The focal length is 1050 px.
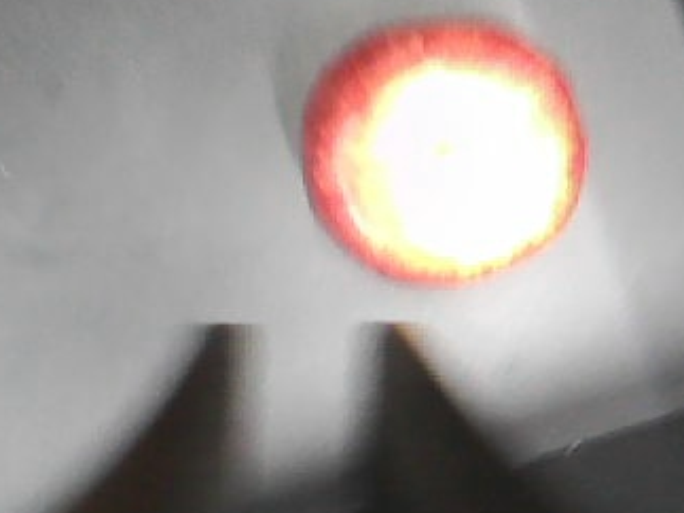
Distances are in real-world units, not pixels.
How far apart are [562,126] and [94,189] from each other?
0.508 ft

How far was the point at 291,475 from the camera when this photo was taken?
1.172 ft

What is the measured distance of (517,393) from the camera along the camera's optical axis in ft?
1.15

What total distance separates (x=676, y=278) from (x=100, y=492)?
286 mm

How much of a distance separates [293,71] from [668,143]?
0.396 feet

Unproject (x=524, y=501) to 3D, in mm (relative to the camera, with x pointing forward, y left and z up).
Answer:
(85, -14, -19)

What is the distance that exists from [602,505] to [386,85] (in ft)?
0.45

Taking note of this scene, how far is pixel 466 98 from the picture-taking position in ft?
0.90

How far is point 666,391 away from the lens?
0.35m

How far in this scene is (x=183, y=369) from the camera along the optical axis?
0.10 m

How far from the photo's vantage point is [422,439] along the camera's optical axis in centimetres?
9.2

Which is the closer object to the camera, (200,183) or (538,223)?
(538,223)

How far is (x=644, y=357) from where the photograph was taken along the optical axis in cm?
34.5

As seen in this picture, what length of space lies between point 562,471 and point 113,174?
0.17 metres

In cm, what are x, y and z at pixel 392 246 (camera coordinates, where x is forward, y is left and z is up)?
(28.3, -1.4, 0.3)

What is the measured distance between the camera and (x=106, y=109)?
33.9 centimetres

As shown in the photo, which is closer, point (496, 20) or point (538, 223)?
point (538, 223)

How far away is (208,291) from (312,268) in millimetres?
35

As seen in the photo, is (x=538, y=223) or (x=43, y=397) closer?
(x=538, y=223)

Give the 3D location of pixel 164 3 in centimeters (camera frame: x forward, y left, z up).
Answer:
(33.2, 5.7, 8.2)

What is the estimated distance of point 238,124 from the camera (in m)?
0.34
